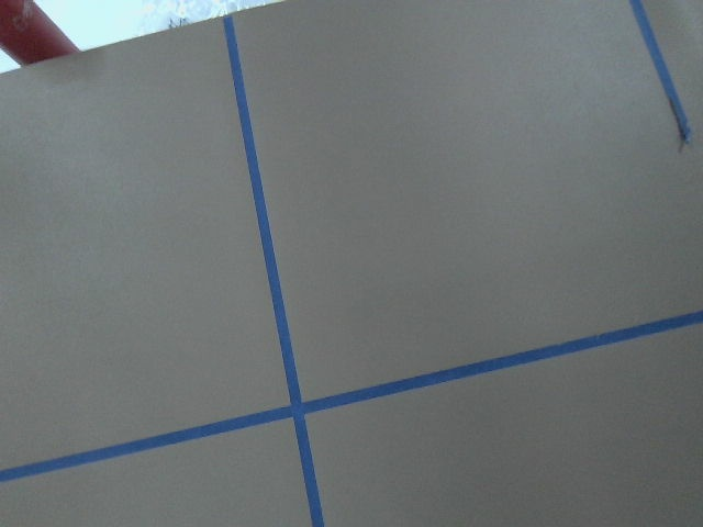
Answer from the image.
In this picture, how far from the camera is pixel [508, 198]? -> 0.474 m
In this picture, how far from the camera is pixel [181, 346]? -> 0.467 m
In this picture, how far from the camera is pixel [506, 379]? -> 0.443 m
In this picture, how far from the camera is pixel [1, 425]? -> 0.463 m
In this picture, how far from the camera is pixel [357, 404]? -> 0.447 m
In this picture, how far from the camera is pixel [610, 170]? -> 0.473 m
